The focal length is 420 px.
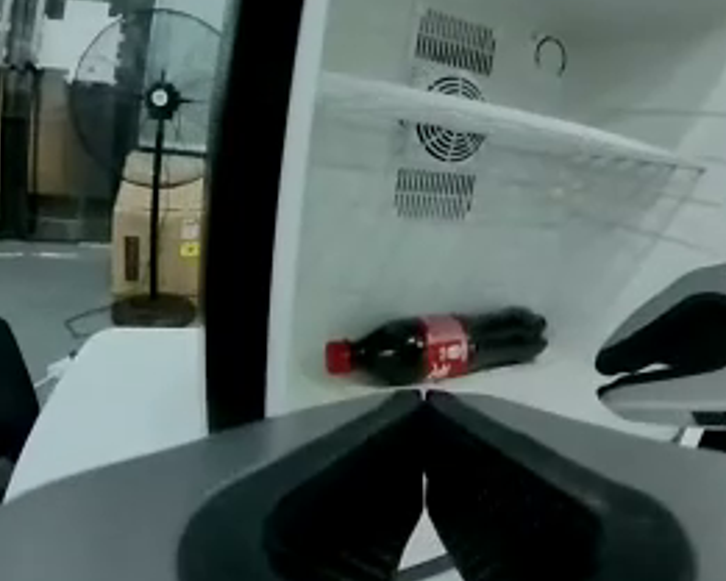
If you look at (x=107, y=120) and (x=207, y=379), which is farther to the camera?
(x=107, y=120)

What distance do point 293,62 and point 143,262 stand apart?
2336mm

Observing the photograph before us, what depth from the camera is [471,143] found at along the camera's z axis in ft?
1.241

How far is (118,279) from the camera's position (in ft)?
7.110

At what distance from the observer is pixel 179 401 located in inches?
16.97

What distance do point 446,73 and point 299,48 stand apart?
0.278 m

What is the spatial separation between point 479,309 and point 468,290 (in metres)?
0.032

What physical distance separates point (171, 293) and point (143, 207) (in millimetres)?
485

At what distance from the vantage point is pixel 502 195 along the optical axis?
433mm

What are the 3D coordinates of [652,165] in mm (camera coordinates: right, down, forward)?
(286, -112, 344)

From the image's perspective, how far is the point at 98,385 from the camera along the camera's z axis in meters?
0.432

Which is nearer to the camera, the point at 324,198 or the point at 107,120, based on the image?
the point at 324,198

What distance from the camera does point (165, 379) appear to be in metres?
0.462

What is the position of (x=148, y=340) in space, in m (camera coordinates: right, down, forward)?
(-0.272, 0.071, 0.529)

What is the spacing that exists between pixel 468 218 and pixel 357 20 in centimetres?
22.8

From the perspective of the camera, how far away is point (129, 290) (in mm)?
2197

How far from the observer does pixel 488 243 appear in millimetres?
448

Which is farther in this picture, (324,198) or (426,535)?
(324,198)

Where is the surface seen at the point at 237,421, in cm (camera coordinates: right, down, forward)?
(-4.9, 5.2, 16.7)

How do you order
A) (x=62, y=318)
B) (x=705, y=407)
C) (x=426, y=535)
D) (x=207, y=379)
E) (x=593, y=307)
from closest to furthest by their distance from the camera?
(x=207, y=379) < (x=705, y=407) < (x=426, y=535) < (x=593, y=307) < (x=62, y=318)

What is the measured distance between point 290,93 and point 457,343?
1.047 feet

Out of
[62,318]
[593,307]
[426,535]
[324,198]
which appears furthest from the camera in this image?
[62,318]

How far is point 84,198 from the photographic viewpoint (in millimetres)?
2702
